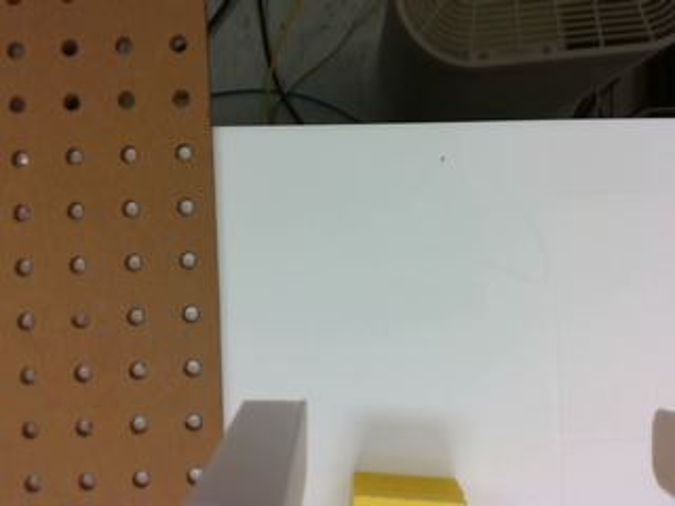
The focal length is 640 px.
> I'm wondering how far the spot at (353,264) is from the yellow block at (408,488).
Estimated: 103 millimeters.
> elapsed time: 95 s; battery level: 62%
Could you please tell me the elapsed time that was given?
95 seconds
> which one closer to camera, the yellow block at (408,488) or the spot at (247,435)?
The spot at (247,435) is in front.
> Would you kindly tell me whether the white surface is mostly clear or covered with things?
The white surface is mostly clear.
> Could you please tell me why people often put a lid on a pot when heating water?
A lid keeps the heat in, so the water boils sooner.
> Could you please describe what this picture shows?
It shows a white surface beside a brown board with rows of holes, with a yellow object at the bottom edge, parts of what look like gripper fingers, and cables and a slotted grey object in the dark area at the top.
